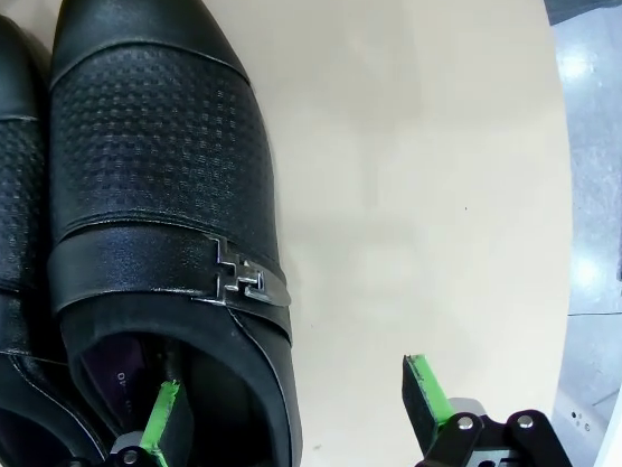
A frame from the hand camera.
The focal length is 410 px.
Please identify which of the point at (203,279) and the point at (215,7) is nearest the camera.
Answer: The point at (203,279).
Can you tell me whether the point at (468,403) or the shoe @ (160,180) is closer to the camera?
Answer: The point at (468,403).
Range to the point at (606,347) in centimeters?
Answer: 130.3 cm.
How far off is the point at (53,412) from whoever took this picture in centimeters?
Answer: 11.6 cm.
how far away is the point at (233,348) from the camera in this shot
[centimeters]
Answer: 11.7 cm.
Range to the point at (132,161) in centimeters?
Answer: 12.6 cm.
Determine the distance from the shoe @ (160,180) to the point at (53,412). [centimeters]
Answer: 9.4 cm.
